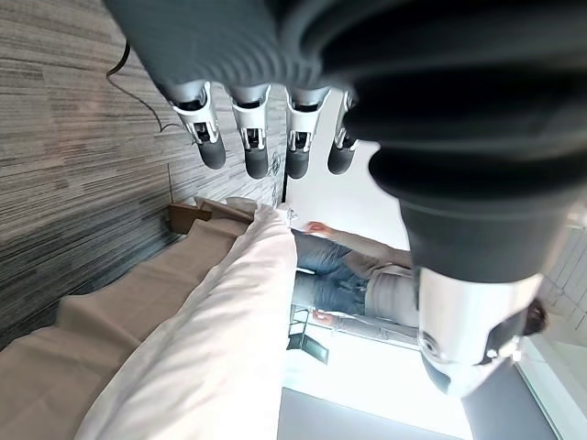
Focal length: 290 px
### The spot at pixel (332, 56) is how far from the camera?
From the viewpoint of this photo, the spot at pixel (332, 56) is 65 mm away.

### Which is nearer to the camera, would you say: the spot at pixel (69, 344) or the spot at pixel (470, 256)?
Of the two, the spot at pixel (69, 344) and the spot at pixel (470, 256), the one nearest the camera is the spot at pixel (470, 256).

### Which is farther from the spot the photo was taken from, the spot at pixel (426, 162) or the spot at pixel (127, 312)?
Seen from the camera, of the spot at pixel (426, 162) and the spot at pixel (127, 312) the further one is the spot at pixel (127, 312).

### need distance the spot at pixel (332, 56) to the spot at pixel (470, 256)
Measured in 3D, the distance from the spot at pixel (332, 56) to the spot at pixel (470, 256) is 68 mm.

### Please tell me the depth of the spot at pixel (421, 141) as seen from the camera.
Relative to the camera, the spot at pixel (421, 141) sits at a depth of 65 mm.

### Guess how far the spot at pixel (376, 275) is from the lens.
The distance from the camera to the spot at pixel (376, 275) is 1072 mm.

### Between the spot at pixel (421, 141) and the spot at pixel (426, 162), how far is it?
A string stretched from the spot at pixel (426, 162) to the spot at pixel (421, 141) would measure 11 mm.

